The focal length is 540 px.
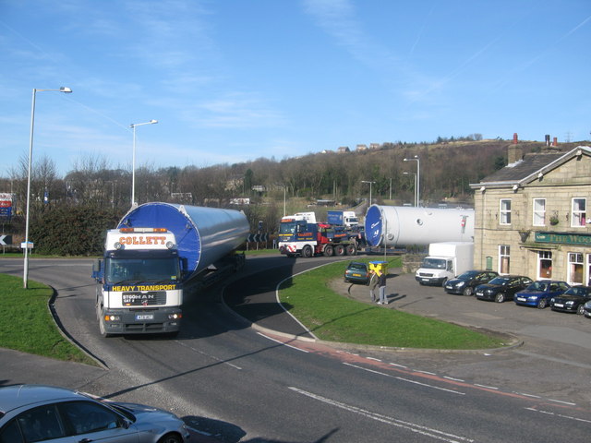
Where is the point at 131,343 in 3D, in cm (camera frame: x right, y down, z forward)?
(-486, 363, 1612)

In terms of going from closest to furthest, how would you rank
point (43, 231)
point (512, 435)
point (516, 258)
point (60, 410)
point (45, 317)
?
point (60, 410)
point (512, 435)
point (45, 317)
point (516, 258)
point (43, 231)

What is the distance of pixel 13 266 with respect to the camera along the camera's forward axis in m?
37.0

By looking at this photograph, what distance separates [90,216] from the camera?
1833 inches

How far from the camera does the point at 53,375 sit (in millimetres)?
12336

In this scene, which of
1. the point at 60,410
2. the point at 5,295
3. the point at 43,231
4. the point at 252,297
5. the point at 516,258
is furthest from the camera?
the point at 43,231

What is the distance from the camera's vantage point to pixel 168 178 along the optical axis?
7700 centimetres

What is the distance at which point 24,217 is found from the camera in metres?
52.2

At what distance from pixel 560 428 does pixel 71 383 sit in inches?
390

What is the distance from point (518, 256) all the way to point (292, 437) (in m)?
29.7

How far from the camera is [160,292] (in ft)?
51.9

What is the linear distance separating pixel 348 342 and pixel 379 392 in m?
5.52

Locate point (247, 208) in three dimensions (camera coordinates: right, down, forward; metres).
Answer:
(-5.82, -1.61, 65.25)

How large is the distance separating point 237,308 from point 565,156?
21.5m

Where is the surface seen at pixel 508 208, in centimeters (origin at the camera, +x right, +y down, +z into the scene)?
(1421, -89, 3631)

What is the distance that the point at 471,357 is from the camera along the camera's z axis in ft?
54.8

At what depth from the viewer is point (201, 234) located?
21297mm

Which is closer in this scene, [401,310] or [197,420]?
[197,420]

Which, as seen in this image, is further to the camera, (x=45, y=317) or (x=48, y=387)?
(x=45, y=317)

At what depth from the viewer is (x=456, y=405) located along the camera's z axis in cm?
1127

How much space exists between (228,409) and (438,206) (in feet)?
162

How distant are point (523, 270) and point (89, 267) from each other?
2888 centimetres

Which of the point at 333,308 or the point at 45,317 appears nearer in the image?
the point at 45,317
